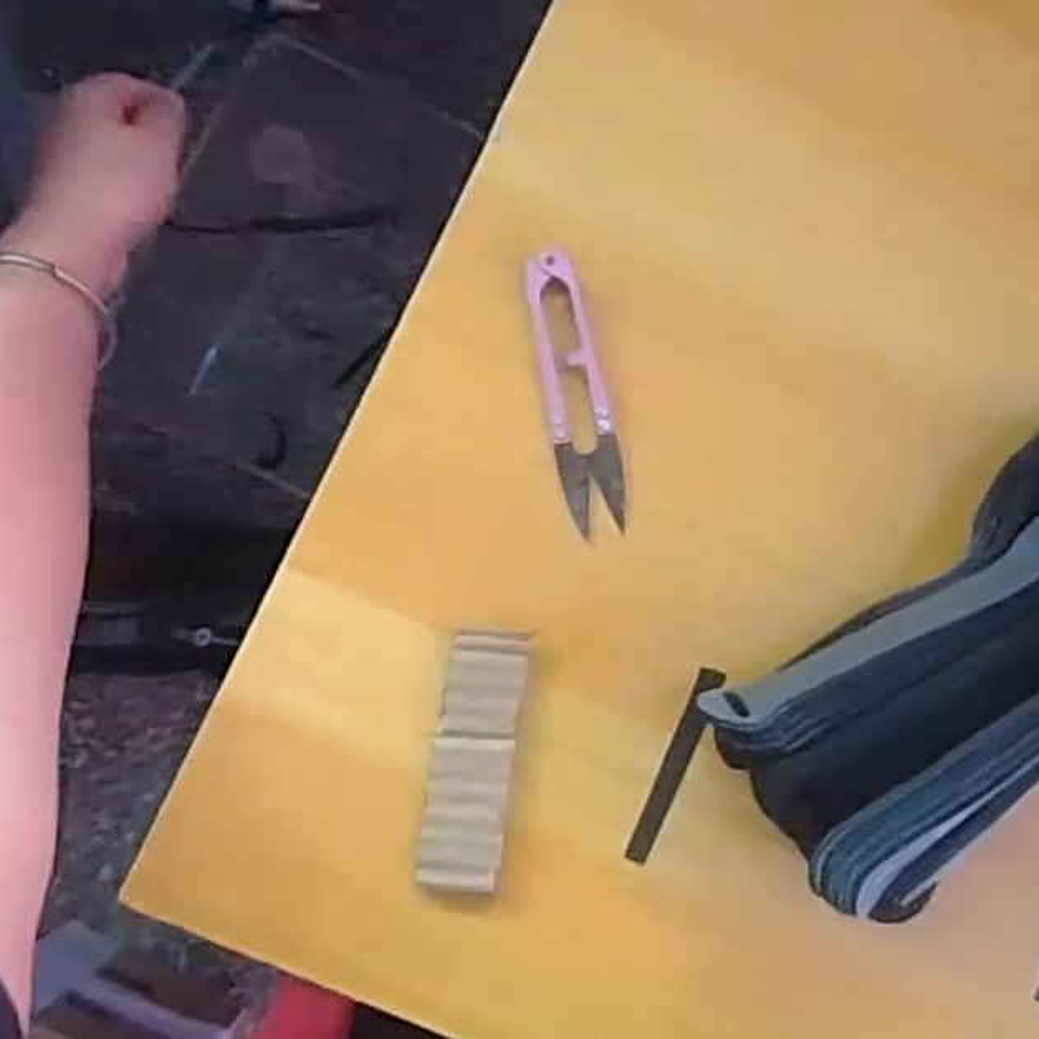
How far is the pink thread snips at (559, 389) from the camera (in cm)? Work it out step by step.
Edge pixels: (533, 255), (590, 538)
Physical size ≈ 10.5 cm
Size in pixels = √((590 - 533)² + (538 - 255)²) = 289 px
Focal length ≈ 1030 px
Distance = focal length × physical size / size in pixels = 1030 × 10.5 / 289 = 37.4 cm
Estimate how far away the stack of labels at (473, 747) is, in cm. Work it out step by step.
Edge pixels: (490, 632), (453, 894)
Physical size ≈ 9.2 cm
Size in pixels = √((490 - 453)² + (894 - 632)²) = 265 px
Distance = focal length × physical size / size in pixels = 1030 × 9.2 / 265 = 35.8 cm
